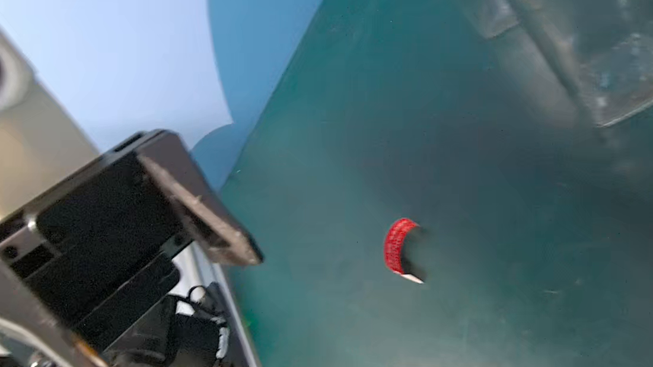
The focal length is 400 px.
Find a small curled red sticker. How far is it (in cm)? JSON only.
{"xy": [394, 240], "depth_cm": 36.5}
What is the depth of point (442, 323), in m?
0.306
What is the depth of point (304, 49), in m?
0.622
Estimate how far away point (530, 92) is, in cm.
31.2
